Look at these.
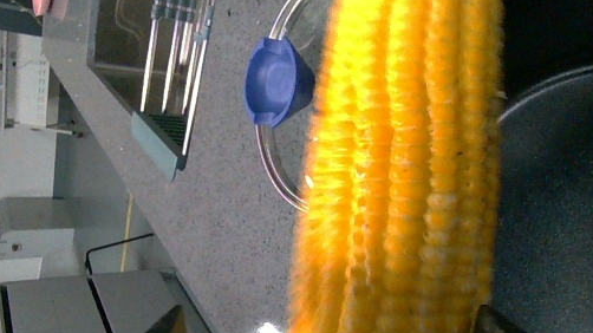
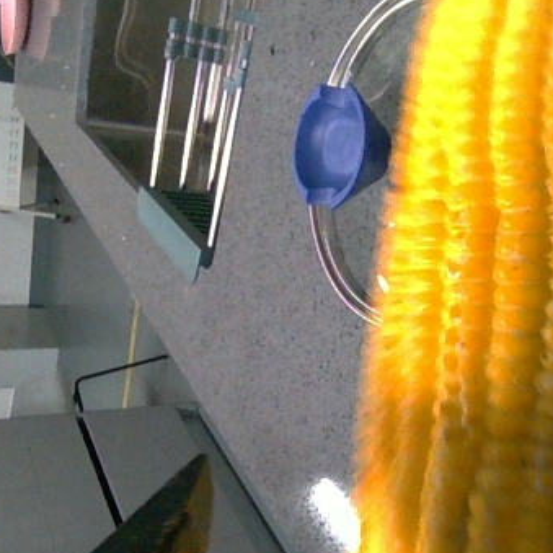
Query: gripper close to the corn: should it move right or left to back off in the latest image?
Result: Left.
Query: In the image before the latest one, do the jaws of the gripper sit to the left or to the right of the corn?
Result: Left.
